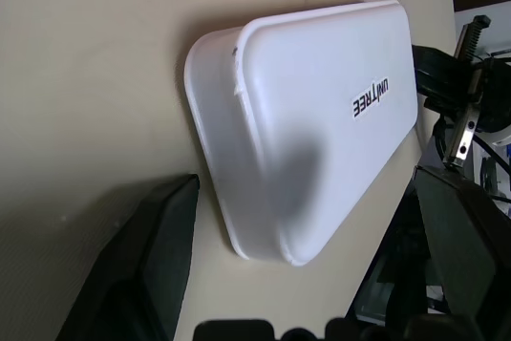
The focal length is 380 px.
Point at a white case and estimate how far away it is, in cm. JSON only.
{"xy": [302, 96], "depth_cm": 13.0}
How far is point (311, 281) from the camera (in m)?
0.202
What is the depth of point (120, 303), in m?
0.076
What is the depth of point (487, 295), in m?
0.078
